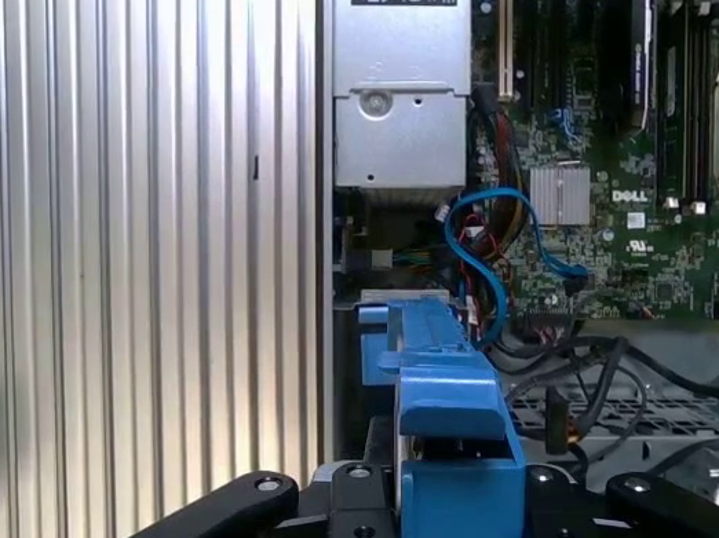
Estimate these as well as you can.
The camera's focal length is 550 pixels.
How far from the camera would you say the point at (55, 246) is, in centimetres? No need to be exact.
Roughly 44 cm from the viewpoint.
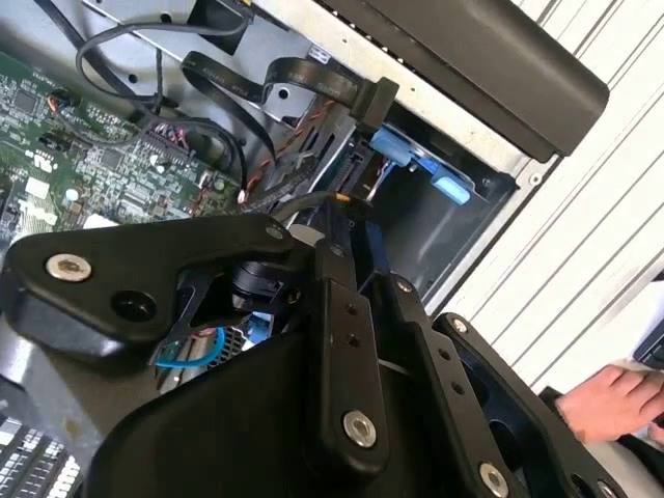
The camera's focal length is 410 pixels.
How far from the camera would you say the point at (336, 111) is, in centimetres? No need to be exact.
Roughly 19 cm from the viewpoint.
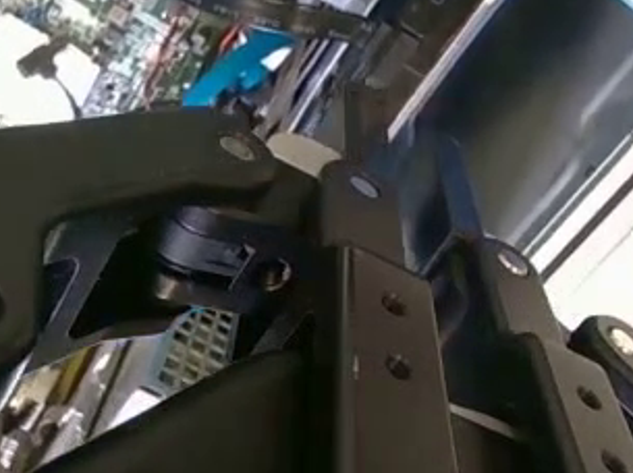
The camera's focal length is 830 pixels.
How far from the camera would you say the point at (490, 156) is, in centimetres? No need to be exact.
Roughly 27 cm from the viewpoint.
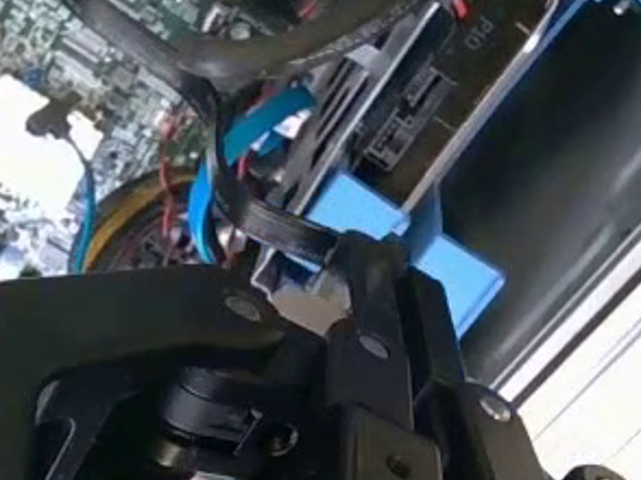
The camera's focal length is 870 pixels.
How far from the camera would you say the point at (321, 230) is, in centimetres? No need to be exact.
Roughly 16 cm from the viewpoint.
